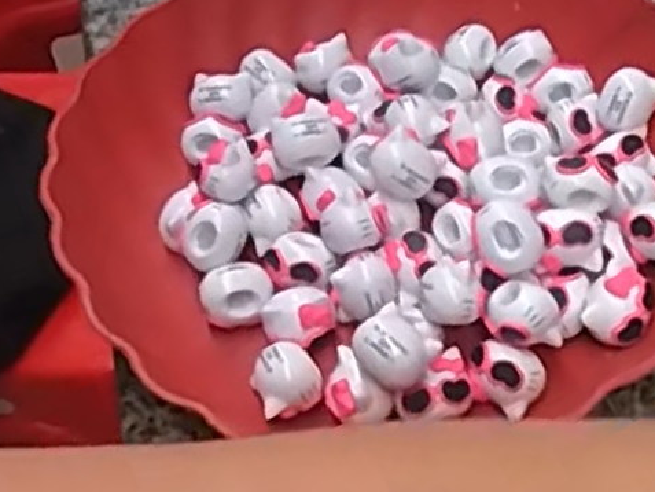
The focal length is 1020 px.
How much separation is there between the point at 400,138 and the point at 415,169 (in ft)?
0.042

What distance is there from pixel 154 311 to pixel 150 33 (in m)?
0.119

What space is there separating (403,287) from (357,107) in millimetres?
92

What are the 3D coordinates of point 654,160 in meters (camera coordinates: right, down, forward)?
(0.128, -0.034, 0.390)

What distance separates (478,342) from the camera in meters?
0.346

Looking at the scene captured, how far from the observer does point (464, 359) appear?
13.65 inches

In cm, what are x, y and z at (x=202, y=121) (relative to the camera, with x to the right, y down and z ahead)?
(-5.0, -5.1, 41.9)

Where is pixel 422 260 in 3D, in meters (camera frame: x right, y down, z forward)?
(0.034, 0.005, 0.366)

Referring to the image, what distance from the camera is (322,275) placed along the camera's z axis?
369 mm

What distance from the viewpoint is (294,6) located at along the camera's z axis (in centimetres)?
44.7

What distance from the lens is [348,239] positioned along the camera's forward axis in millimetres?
365

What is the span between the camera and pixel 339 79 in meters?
0.432

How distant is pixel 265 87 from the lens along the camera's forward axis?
1.398 ft

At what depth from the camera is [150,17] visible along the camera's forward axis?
1.406 ft

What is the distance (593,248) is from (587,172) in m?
0.028

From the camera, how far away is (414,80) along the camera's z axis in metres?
0.416
